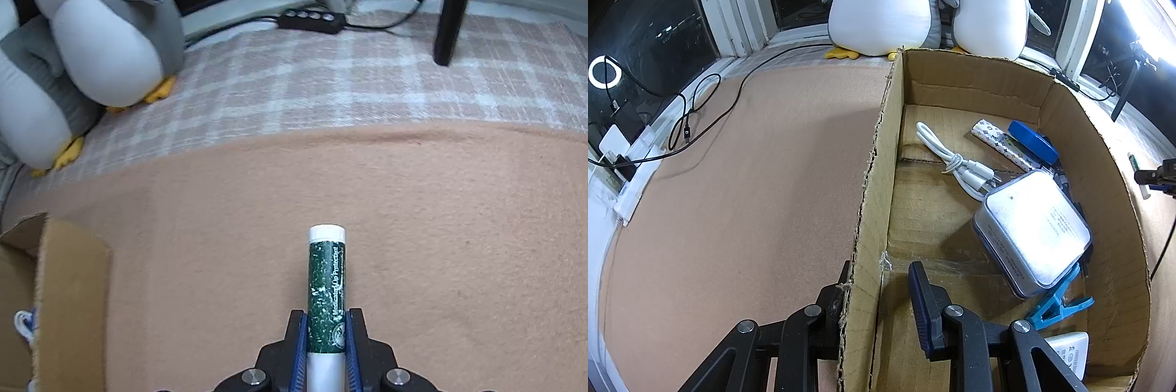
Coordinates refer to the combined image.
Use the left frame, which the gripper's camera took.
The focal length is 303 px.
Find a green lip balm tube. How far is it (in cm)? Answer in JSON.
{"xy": [327, 274], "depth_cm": 11.8}
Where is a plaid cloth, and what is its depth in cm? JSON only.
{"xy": [372, 82], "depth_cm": 18.5}
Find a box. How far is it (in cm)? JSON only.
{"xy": [69, 293], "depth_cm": 13.9}
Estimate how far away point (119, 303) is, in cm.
17.4
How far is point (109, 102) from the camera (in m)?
0.228
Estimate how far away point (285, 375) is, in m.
0.080
